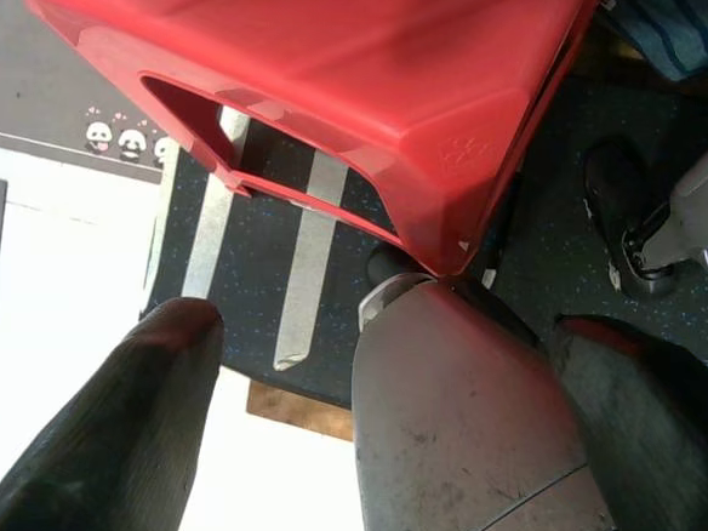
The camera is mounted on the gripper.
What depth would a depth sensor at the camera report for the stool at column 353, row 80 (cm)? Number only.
20.5
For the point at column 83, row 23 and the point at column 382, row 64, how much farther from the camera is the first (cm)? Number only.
3.4
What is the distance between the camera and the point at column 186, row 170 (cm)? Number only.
63.4
